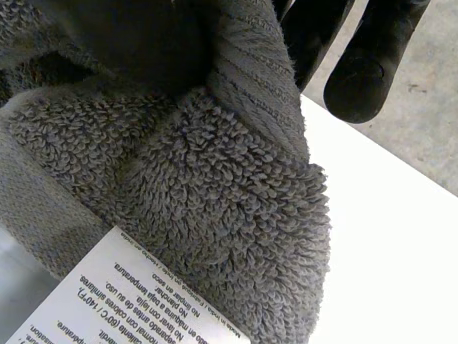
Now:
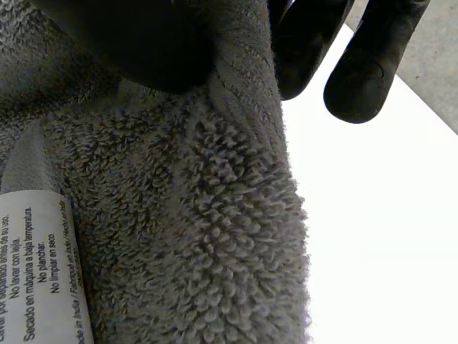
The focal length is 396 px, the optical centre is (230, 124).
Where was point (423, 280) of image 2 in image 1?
[450, 317]
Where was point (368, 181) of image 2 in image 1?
[368, 230]
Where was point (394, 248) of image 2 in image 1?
[413, 291]
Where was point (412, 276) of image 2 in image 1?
[439, 315]
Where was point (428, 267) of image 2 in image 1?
[449, 302]
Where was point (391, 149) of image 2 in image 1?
[374, 195]
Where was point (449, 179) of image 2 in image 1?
[430, 213]
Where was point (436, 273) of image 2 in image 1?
out of view
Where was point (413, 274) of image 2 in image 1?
[439, 313]
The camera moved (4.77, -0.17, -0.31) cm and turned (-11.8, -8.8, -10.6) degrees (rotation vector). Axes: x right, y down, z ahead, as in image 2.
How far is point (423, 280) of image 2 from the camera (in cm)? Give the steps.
Match in image 1: (450, 317)
Lens distortion: small
Without the rotation = (450, 317) rotated by (11.8, 8.8, 10.6) degrees = (479, 279)
Disparity in x = 479 − 423 = 56 px
Pixels from centre = 479 − 230 = 249 px
Depth = (focal length × move right − pixels from centre × move ahead) / disparity = (396 × 4.77 − 249 × (-0.31)) / 56 = (1888.92 − (-77.19)) / 56 = 1966.11 / 56 = 35.1 cm
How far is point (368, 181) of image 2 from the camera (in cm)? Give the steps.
Match in image 1: (368, 230)
Lens distortion: small
Without the rotation = (368, 230) rotated by (11.8, 8.8, 10.6) degrees = (418, 180)
Disparity in x = 418 − 368 = 50 px
Pixels from centre = 418 − 230 = 188 px
Depth = (focal length × move right − pixels from centre × move ahead) / disparity = (396 × 4.77 − 188 × (-0.31)) / 50 = (1888.92 − (-58.28)) / 50 = 1947.2 / 50 = 38.9 cm
